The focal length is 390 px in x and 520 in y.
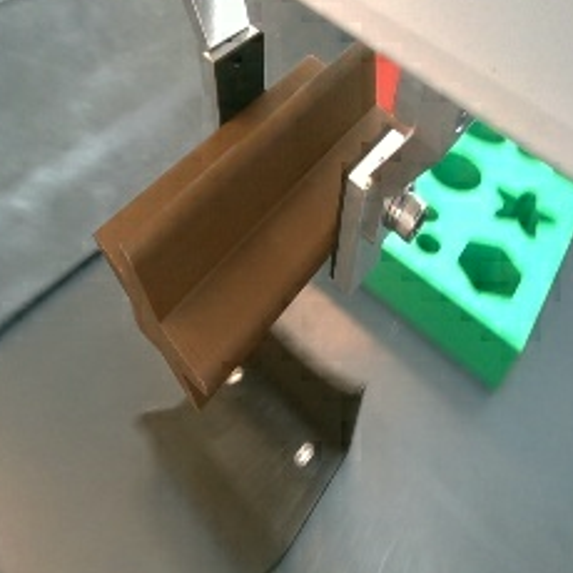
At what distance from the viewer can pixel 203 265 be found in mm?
122

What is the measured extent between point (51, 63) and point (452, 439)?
465 millimetres

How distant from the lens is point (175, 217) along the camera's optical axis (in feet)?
0.369

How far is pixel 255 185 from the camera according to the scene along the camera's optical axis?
12.8 centimetres

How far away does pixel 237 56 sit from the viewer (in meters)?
0.142

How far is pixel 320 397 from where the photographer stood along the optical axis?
0.285 meters

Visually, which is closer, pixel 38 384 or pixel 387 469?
pixel 387 469

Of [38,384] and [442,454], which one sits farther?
[38,384]

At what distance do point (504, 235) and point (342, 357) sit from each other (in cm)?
16.8

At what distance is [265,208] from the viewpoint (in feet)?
0.441

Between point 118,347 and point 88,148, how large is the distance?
6.66 inches

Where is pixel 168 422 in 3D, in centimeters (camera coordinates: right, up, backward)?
(-9.0, -7.7, -29.1)

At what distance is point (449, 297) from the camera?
0.321m

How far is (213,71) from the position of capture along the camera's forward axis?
13.9cm

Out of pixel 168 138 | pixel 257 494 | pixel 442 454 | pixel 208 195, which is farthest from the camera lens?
pixel 168 138

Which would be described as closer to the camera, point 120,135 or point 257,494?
point 257,494

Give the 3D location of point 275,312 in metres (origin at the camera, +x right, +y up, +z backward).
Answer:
(-0.004, -0.006, -0.124)

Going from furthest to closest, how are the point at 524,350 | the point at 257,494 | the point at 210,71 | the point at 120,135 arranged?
1. the point at 120,135
2. the point at 524,350
3. the point at 257,494
4. the point at 210,71

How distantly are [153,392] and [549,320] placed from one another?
0.366 metres

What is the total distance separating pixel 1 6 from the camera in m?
0.369

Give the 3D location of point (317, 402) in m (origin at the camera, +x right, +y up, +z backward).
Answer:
(0.023, -0.065, -0.291)

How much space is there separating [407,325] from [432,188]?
10.7 cm

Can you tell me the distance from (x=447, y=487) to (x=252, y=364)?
6.55 inches
